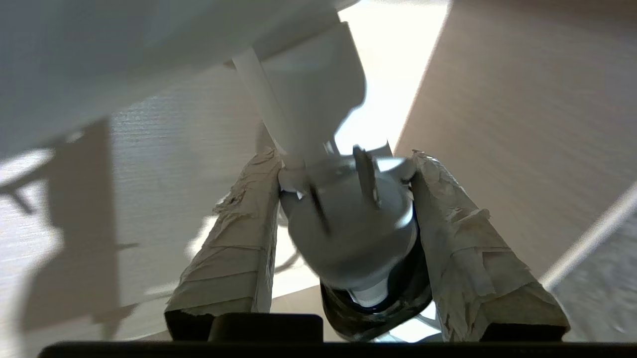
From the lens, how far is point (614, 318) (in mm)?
223

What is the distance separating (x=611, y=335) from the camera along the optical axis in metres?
0.228

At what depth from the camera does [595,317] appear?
0.233 m
